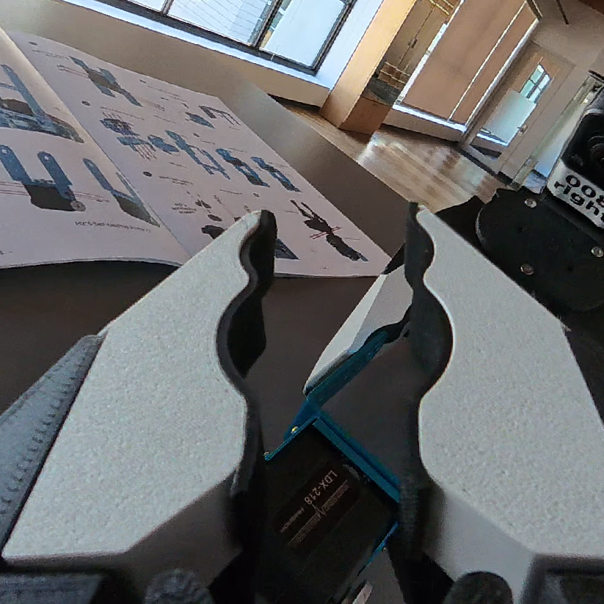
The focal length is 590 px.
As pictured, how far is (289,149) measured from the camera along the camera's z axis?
0.585 metres

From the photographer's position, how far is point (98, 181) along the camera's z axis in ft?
0.989

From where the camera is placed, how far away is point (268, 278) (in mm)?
131

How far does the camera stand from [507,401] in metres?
0.081

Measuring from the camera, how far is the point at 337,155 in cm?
66.4

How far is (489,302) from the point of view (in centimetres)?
9.8

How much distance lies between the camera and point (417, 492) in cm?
7.5
